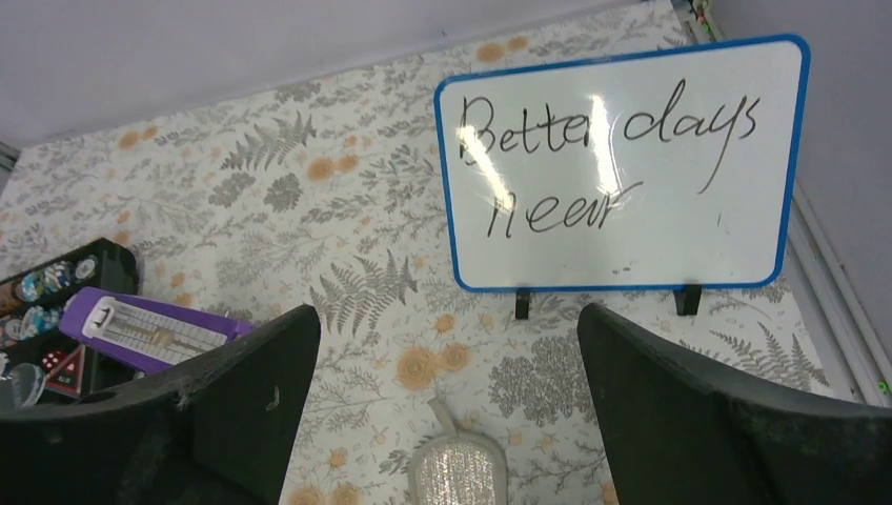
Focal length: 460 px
### How far do I shift left or right to line up with the purple metronome near <147, 328>?
Roughly 25 cm left for the purple metronome near <147, 328>.

### Robot, how far forward along the tool axis is the purple metronome near <147, 328> from your fingertips?
11 cm ahead.

